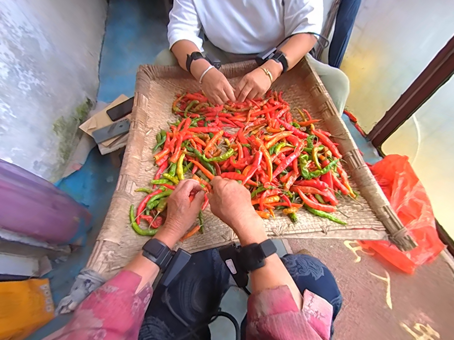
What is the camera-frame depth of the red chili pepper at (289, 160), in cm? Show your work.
Opposite edges: (303, 142), (272, 179)
True size across the line of sight ≈ 12.6 cm
Size in the image = √((303 − 272)² + (179 − 142)²) = 48 px
Focal length ≈ 200 px
Distance from the camera = focal length × true size / size in the image = 200 × 12.6 / 48 = 52.5 cm
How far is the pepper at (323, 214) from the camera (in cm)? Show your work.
Opposite edges: (305, 208), (347, 223)
True size across the line of sight ≈ 11.1 cm
Size in the image = √((347 − 305)² + (223 − 208)²) = 45 px
Distance from the camera = focal length × true size / size in the image = 200 × 11.1 / 45 = 49.3 cm
